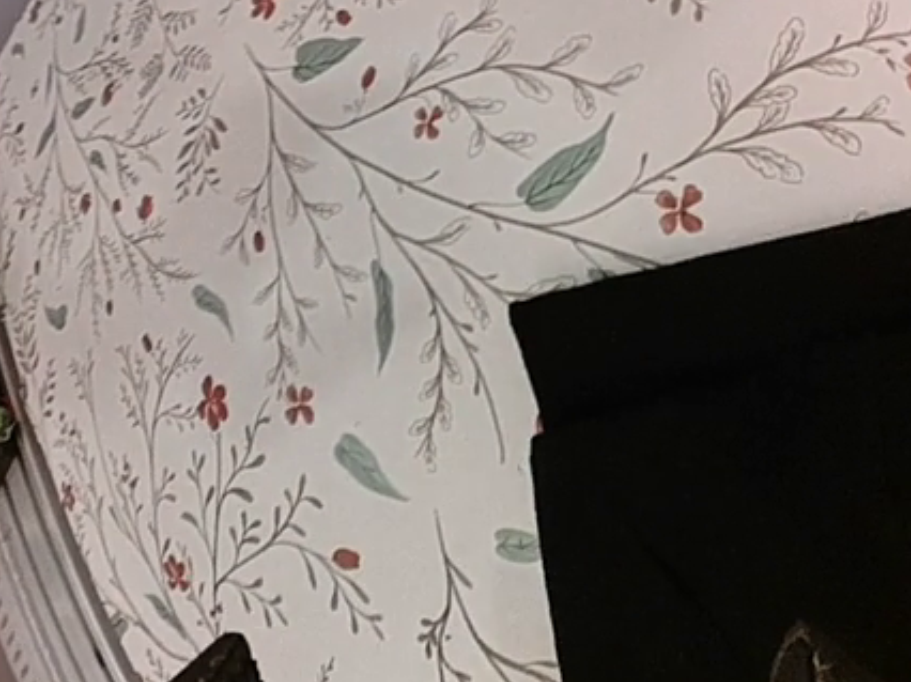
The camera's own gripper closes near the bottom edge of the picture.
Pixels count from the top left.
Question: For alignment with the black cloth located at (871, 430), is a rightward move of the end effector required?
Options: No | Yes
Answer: Yes

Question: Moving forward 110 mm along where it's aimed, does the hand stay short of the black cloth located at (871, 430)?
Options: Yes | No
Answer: No

